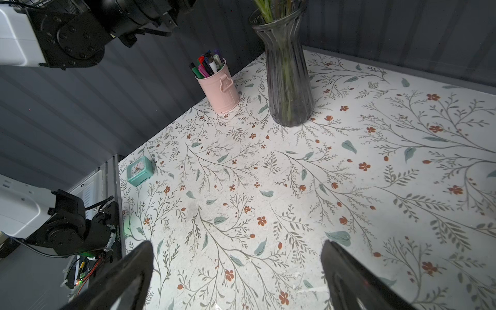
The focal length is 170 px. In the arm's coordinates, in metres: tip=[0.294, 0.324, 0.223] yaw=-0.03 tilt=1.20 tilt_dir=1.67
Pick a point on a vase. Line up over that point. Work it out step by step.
Vase: at (292, 103)
Spot straight below the gripper: (288, 289)
Error right in the picture ~ 0.065 m
Error up in the picture ~ 0.285 m
Picture right, in the arm's axes = (cos(yaw), sin(yaw)) = (cos(-0.03), sin(-0.03)) = (1.000, -0.030)
Picture up, in the arm's axes = (-sin(yaw), cos(yaw)) = (0.030, 1.000)
Move = error right * picture right + error up * picture up = 0.065 * (1.000, -0.030) + 0.285 * (0.030, 1.000) = (0.074, 0.283) m
Target = tip + move = (0.294, 0.324) + (0.074, 0.283) = (0.368, 0.607) m
Distance to move = sqrt(0.074**2 + 0.283**2) = 0.293 m
Lined up to begin with (within 0.02 m)? 0.293 >= 0.02, so no
